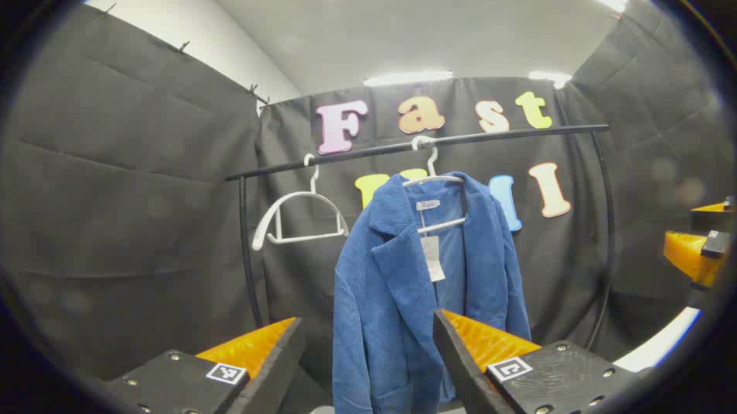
> How far would I have to move to get from the point at x=344, y=80 to the point at x=354, y=332 in a straight line in meters? No need to be exact. Format: JSON
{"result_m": 3.3}
> Estimate the distance between the camera and the blue corduroy jacket. (Unit: meters) No need to be exact. Format: JSON
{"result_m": 0.4}
> If you measured straight from the point at x=350, y=63 to the point at x=510, y=67 with a ruler, what would you get in meters? No need to be exact. Format: JSON
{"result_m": 1.9}
